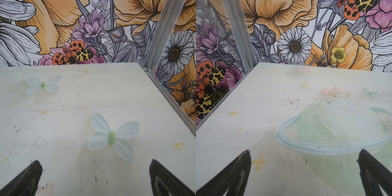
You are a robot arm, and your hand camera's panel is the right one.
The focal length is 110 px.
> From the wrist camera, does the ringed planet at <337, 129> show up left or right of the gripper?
Right, that's it.
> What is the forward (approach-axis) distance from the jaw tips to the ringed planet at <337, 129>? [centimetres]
The ringed planet at <337, 129> is 11.7 centimetres ahead.
